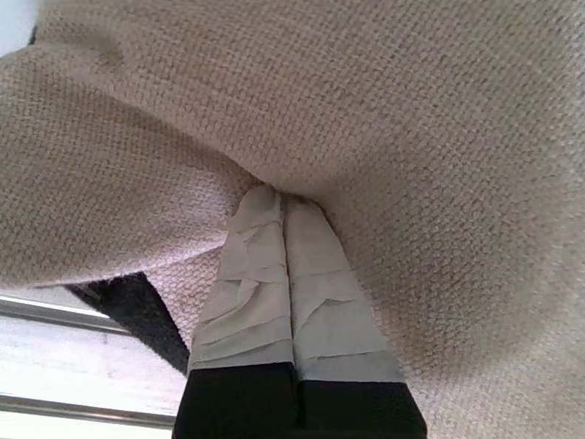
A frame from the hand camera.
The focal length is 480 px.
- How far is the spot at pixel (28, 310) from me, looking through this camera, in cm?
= 18.6
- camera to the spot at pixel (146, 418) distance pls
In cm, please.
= 21.1
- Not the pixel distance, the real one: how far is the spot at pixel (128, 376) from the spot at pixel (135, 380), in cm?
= 0.4
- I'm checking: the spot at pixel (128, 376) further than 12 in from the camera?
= No
